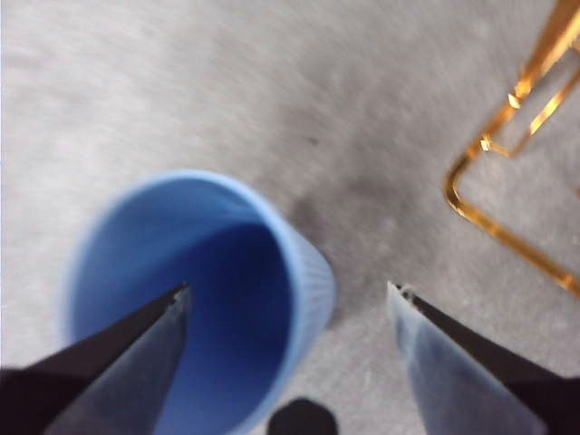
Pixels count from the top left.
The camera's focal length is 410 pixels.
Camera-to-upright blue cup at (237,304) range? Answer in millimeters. Roughly 218 mm
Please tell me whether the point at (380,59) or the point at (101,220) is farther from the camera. The point at (380,59)
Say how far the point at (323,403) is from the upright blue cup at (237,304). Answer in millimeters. Roughly 67 mm
